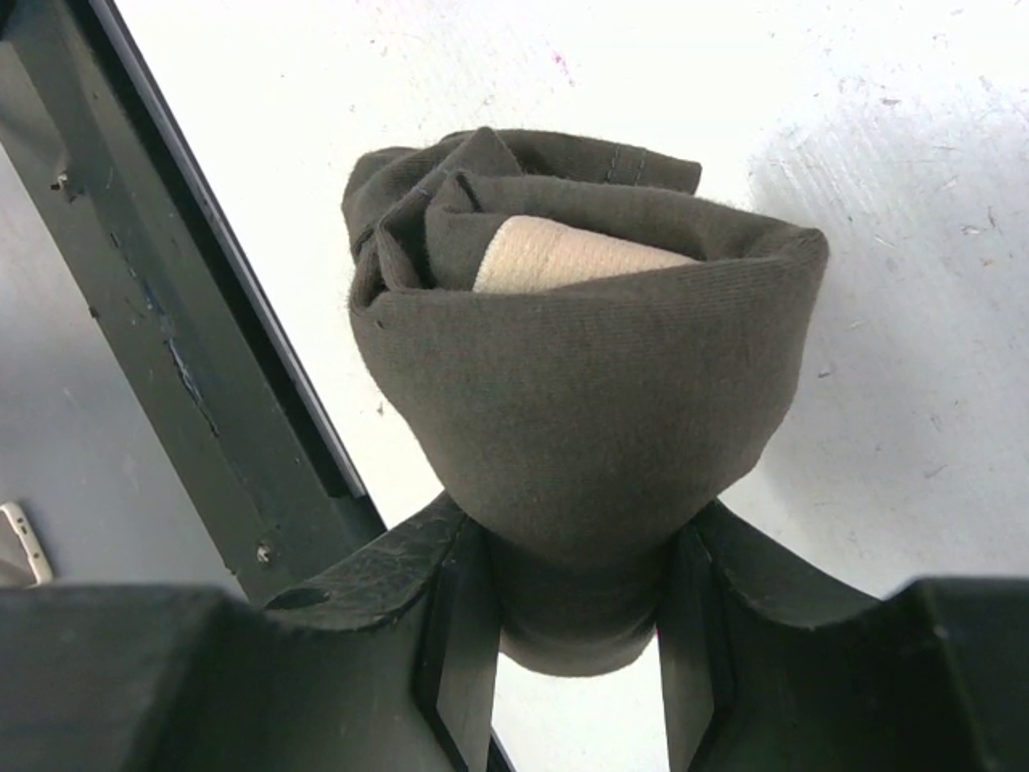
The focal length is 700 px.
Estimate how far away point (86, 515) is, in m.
0.532
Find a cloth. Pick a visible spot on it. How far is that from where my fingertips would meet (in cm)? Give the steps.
Where the fingertips would meet: at (578, 471), depth ≈ 14.9 cm
Cloth: at (590, 394), depth ≈ 8.3 cm
Forward = object depth - fingertip depth = 8.3 - 14.9 = -6.6 cm
Right of the fingertips ≈ 0.3 cm
Down from the fingertips ≈ -1.7 cm
Distance = sqrt(forward^2 + right^2 + down^2) = sqrt((-6.6)^2 + 0.3^2 + (-1.7)^2) = 6.8 cm
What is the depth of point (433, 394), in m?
0.087
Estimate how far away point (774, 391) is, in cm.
9.2
